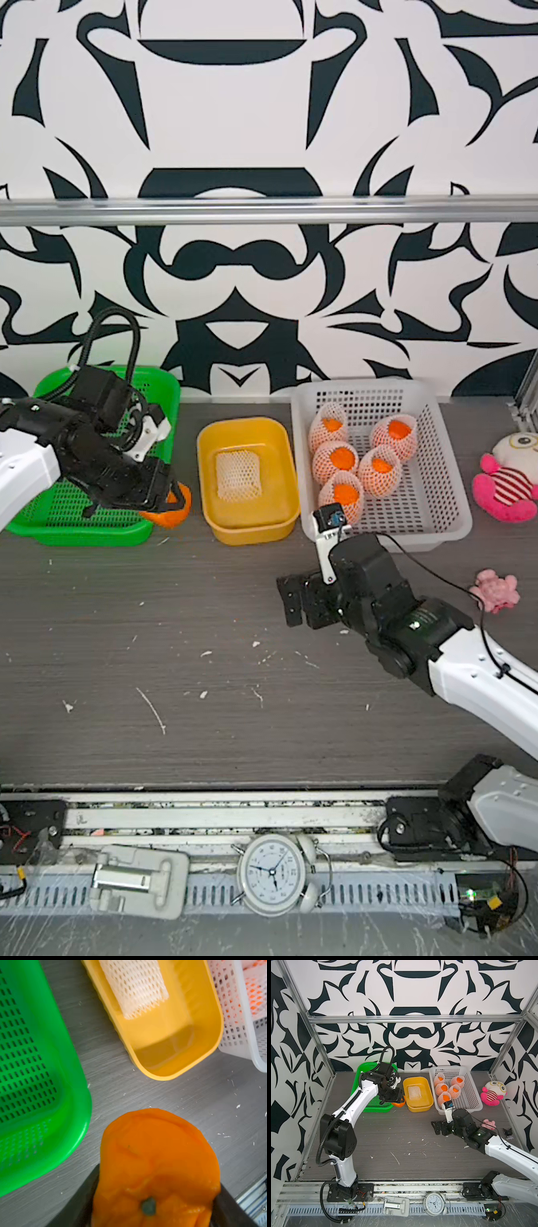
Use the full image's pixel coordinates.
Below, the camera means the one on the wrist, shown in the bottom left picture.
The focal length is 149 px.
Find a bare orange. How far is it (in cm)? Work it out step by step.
Position in the image: (157, 1163)
Edges: (100, 1167), (219, 1167)
Size in the image = 219 - 100 = 119 px
Actual size: about 5.3 cm
Depth = focal length * actual size / size in the image = 149 * 5.3 / 119 = 6.6 cm
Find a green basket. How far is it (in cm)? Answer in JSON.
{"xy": [76, 1119], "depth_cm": 14.9}
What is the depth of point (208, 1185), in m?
0.062
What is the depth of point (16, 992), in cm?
19.3
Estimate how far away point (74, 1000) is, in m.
0.219
